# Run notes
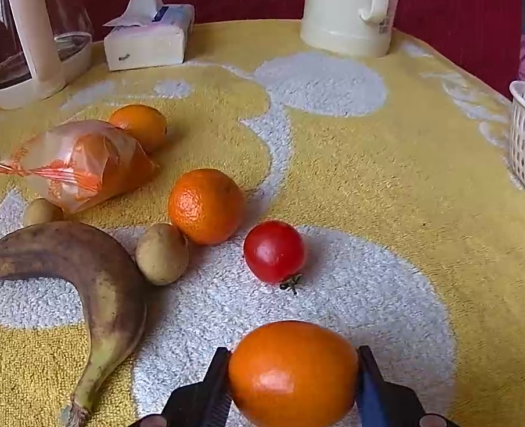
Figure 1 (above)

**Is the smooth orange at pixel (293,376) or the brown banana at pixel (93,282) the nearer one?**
The smooth orange, I think.

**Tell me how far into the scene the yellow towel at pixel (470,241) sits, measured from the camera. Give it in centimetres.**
The yellow towel at pixel (470,241) sits about 19.1 centimeters away.

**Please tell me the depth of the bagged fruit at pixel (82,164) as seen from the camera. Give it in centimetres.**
16.9 centimeters from the camera.

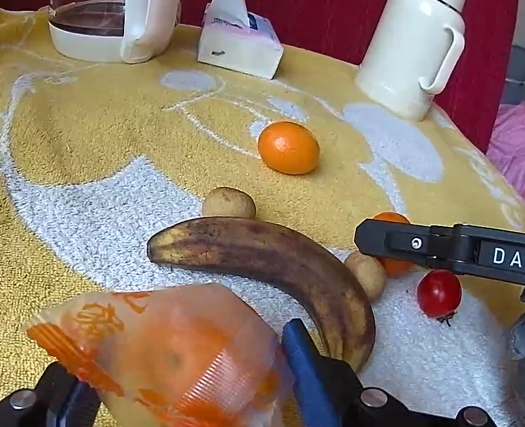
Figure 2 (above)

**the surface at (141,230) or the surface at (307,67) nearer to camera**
The surface at (141,230) sits closer.

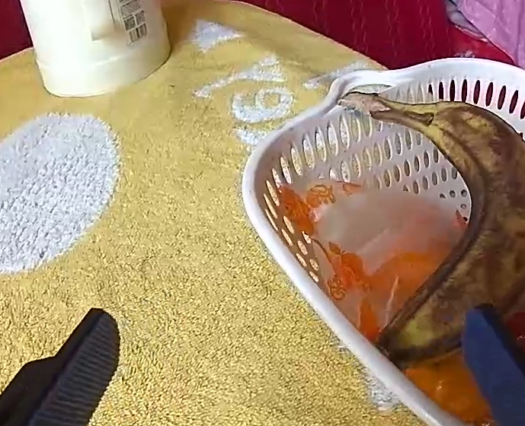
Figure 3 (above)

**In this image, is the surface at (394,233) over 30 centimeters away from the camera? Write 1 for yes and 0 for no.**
0

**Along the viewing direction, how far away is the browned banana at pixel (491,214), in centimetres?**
The depth is 14.7 centimeters.

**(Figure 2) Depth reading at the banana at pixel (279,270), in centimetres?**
17.2 centimeters or so.

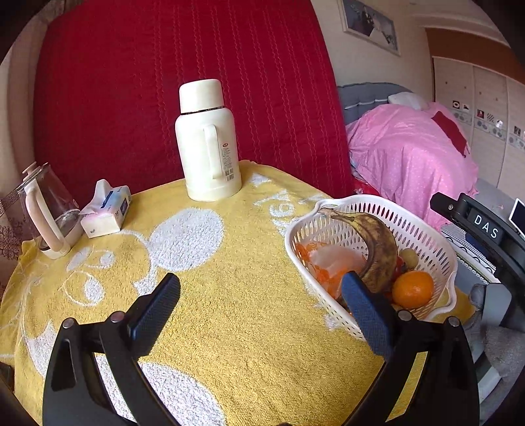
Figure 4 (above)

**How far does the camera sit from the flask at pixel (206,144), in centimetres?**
Depth: 31.7 centimeters.

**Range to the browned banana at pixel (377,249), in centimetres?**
Estimated at 16.4 centimeters.

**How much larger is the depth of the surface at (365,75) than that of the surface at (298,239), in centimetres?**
109.3 centimeters behind.

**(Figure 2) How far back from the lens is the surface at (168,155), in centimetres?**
Estimated at 24.0 centimeters.

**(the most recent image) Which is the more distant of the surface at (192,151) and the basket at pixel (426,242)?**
The surface at (192,151), I'd say.

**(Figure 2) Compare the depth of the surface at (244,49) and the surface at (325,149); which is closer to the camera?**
Going with the surface at (325,149).

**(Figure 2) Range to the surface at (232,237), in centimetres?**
Somewhere near 17.0 centimeters.

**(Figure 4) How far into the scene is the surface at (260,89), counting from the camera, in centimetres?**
Approximately 84.9 centimeters.

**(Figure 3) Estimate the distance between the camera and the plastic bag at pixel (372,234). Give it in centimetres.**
Its depth is about 16.9 centimeters.

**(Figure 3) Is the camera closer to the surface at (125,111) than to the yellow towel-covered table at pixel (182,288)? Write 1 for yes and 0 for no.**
0

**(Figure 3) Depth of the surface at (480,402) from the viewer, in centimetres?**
Close to 13.6 centimeters.

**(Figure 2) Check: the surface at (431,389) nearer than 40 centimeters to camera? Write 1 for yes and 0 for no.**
1

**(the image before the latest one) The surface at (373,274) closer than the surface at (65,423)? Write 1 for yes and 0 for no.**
0

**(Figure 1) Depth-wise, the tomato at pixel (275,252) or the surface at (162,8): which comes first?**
Pretty sure it's the tomato at pixel (275,252).

